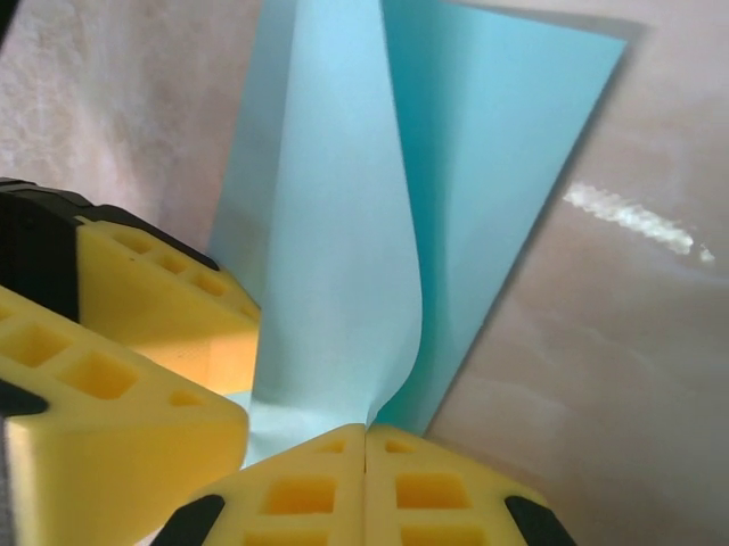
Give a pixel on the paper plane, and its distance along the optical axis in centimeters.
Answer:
(342, 228), 10.0 centimeters

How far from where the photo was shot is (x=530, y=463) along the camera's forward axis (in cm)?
7.9

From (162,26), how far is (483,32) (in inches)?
5.03

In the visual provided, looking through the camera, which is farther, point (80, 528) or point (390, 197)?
point (390, 197)

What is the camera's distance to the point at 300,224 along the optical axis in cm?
10.8

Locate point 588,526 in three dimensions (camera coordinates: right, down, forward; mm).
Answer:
(37, 41, 73)

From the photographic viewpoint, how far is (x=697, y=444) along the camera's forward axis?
0.06 meters

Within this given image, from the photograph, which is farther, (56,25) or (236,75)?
(56,25)

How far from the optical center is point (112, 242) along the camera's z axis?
0.357 feet

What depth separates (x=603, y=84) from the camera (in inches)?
2.58

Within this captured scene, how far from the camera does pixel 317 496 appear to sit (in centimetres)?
7.1

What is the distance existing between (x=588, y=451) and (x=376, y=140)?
68 millimetres

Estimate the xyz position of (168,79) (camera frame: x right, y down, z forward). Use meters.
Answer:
(-0.069, -0.070, 0.155)

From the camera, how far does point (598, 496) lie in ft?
0.23

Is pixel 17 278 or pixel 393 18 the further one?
pixel 17 278

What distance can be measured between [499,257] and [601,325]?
0.065 feet

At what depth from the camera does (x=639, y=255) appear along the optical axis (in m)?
0.07

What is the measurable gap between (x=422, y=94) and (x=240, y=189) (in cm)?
6.6
